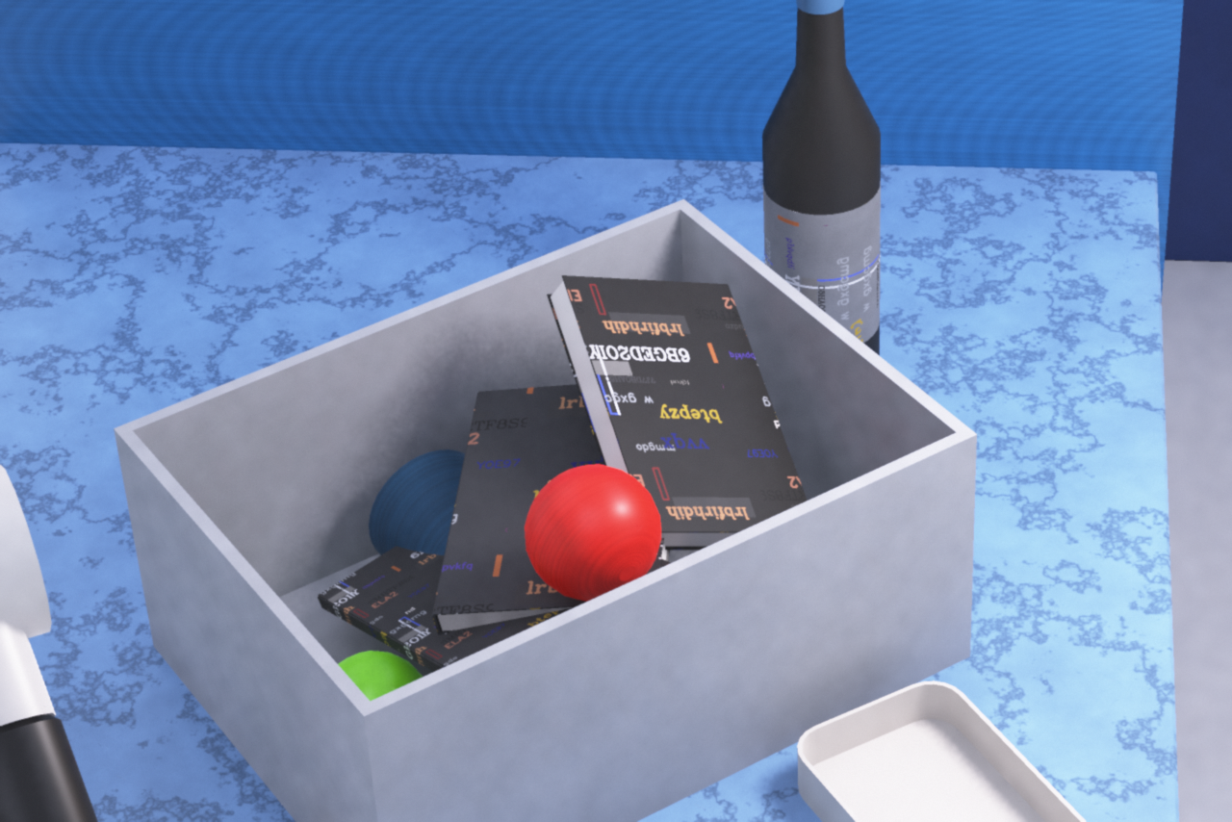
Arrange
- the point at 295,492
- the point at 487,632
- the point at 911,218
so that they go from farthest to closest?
the point at 911,218 > the point at 295,492 > the point at 487,632

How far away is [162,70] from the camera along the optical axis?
2338 millimetres

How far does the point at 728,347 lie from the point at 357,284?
0.42 meters

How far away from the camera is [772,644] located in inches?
69.85

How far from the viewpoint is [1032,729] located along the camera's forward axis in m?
1.83

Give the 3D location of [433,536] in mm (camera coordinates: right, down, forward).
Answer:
(-110, 76, 1888)

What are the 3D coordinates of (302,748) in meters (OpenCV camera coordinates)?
(-0.174, 0.187, 1.734)

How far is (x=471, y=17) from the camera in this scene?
227.8cm

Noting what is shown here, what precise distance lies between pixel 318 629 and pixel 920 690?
37.7 cm

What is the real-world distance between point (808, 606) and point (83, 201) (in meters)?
0.79

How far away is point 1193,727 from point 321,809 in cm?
145.8

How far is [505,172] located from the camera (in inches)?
91.72

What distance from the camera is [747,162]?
2.33 meters

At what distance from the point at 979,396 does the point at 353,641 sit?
18.23 inches

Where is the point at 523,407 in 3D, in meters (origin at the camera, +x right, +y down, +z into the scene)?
(-0.057, -0.002, 1.904)

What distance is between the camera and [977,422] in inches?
81.31

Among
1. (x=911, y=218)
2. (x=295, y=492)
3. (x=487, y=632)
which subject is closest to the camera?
(x=487, y=632)

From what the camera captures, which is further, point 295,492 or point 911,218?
point 911,218

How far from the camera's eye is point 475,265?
2.24 meters

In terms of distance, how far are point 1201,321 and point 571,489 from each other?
1.94 meters

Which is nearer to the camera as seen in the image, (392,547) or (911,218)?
(392,547)

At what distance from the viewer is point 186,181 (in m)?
2.34
